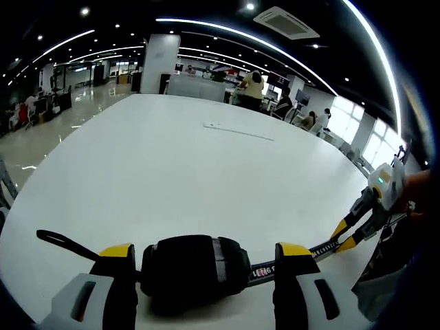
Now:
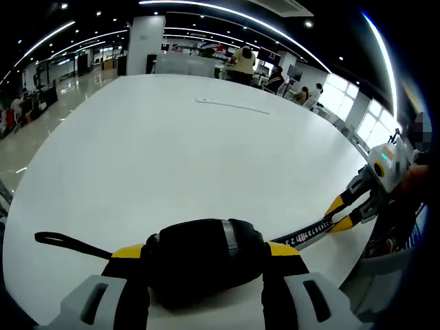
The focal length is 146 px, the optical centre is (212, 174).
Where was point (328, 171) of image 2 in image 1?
[331, 196]
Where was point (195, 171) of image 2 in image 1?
[197, 193]
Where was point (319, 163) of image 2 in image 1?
[322, 189]
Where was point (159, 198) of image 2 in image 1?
[161, 215]
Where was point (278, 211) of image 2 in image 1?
[276, 235]
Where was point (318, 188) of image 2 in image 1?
[319, 213]
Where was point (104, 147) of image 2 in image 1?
[113, 161]
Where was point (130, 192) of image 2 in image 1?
[133, 206]
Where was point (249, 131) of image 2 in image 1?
[254, 157]
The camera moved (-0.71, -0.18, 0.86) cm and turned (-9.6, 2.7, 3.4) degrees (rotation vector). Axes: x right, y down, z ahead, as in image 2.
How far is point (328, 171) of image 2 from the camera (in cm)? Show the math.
Match in image 1: (331, 196)
Lens distortion: too large to triangulate
Estimated depth ≈ 29.9 cm
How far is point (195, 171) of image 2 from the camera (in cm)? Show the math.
Match in image 1: (197, 193)
Lens distortion: small
Corrected for the turn = (197, 193) rotated by (9.6, -2.7, -3.4) degrees = (191, 170)
Parallax in x = 191 − 195 = -4 px, too small to triangulate
Estimated depth ≈ 21.1 cm
